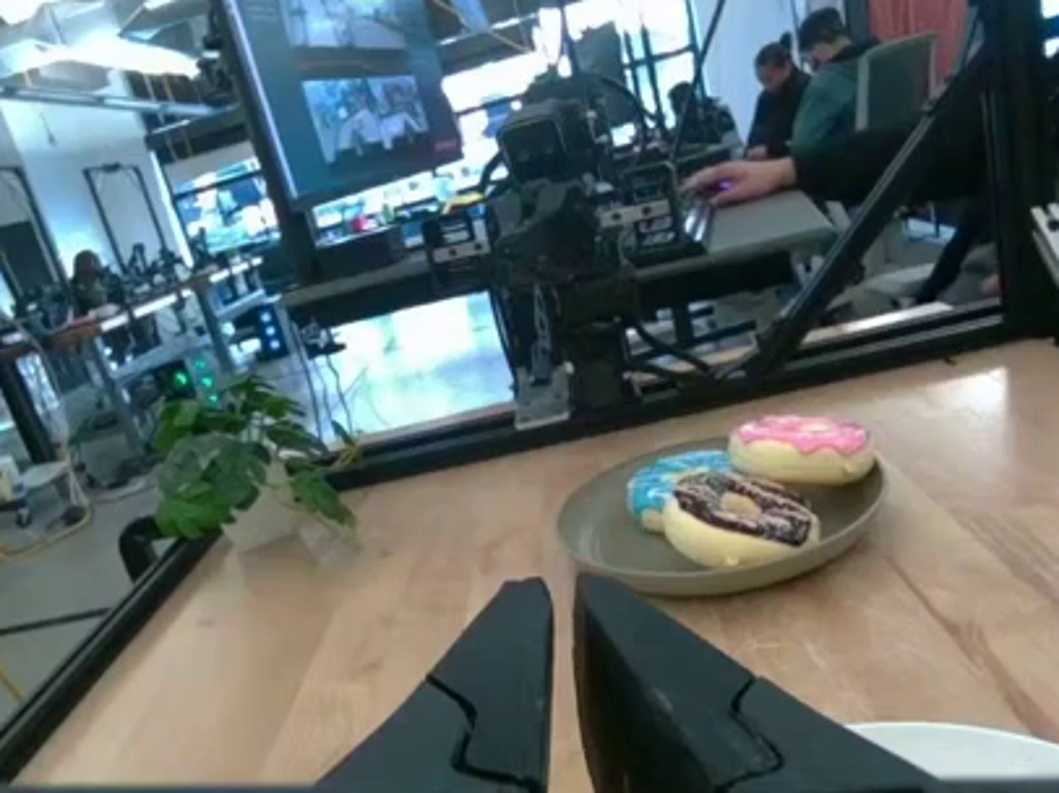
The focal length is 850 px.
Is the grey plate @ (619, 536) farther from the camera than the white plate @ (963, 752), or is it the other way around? I think the grey plate.
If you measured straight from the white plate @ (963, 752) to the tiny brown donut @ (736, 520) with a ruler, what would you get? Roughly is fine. 7 inches or so.
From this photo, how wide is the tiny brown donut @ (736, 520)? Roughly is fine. It measures about 3 inches.
